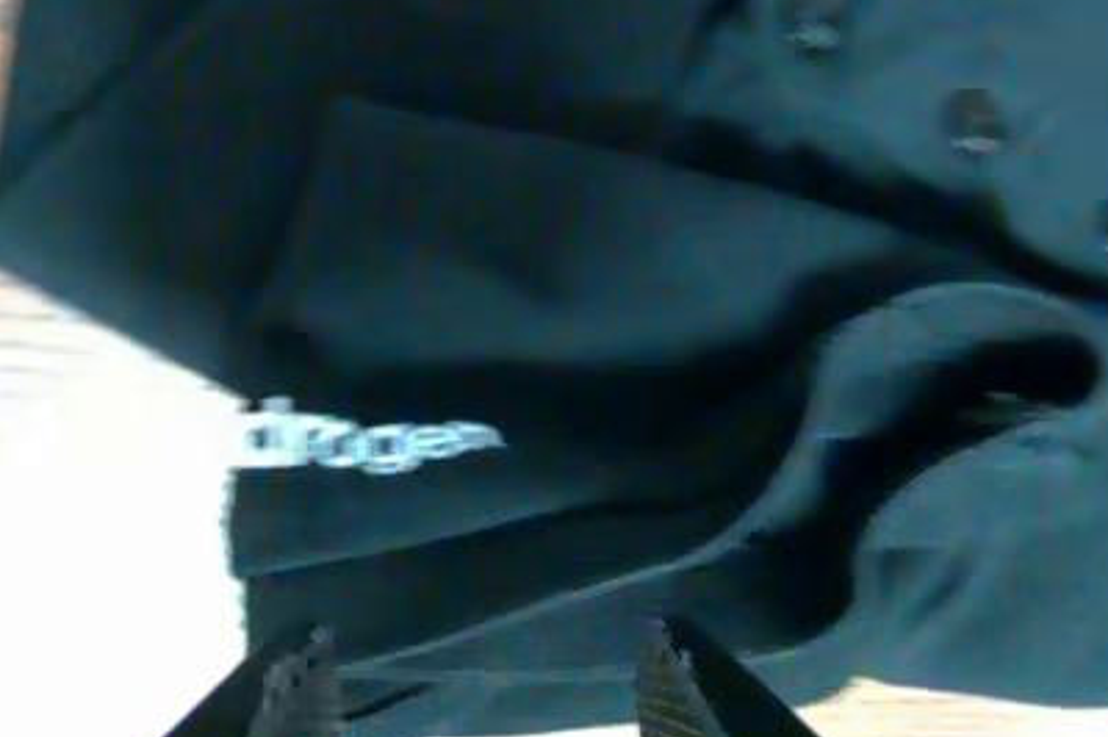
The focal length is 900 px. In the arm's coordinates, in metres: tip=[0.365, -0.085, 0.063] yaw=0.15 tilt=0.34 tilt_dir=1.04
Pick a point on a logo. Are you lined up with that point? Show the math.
Logo: pixel (292, 439)
Where the gripper would land: (436, 545)
Error right in the image ≈ -0.019 m
Error up in the image ≈ 0.015 m
Image right, in the arm's axes = (cos(yaw), sin(yaw)) = (cos(0.15), sin(0.15)) = (0.989, 0.149)
Image up, in the arm's axes = (-sin(yaw), cos(yaw)) = (-0.149, 0.989)
Move = error right * image right + error up * image up = -0.019 * (0.989, 0.149) + 0.015 * (-0.149, 0.989) = (-0.021, 0.012) m
Target = tip + move = (0.365, -0.085) + (-0.021, 0.012) = (0.344, -0.073) m
Distance to move = sqrt((-0.021)^2 + 0.012^2) = 0.024 m
Lined up (within 0.02 m)? 0.024 >= 0.02, so no
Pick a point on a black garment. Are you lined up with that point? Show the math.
Black garment: pixel (912, 245)
Where the gripper would land: (436, 545)
Error right in the image ≈ 0.080 m
Error up in the image ≈ 0.040 m
Image right, in the arm's axes = (cos(yaw), sin(yaw)) = (cos(0.15), sin(0.15)) = (0.989, 0.149)
Image up, in the arm's axes = (-sin(yaw), cos(yaw)) = (-0.149, 0.989)
Move = error right * image right + error up * image up = 0.080 * (0.989, 0.149) + 0.040 * (-0.149, 0.989) = (0.073, 0.051) m
Target = tip + move = (0.365, -0.085) + (0.073, 0.051) = (0.438, -0.034) m
Distance to move = sqrt(0.073^2 + 0.051^2) = 0.089 m
Lined up (within 0.02 m)? 0.089 >= 0.02, so no
